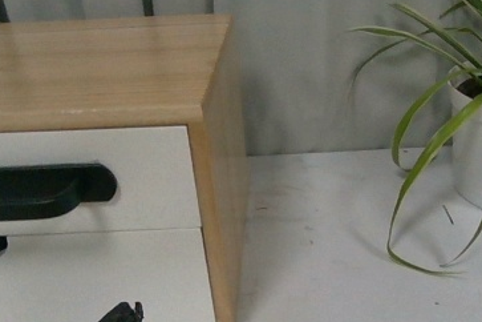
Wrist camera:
In the photo, the drawer at <53, 285> is found to the left of the gripper.
Depth-wise, along the approach, the drawer at <53, 285> lies in front of the fingers by 231 millimetres.
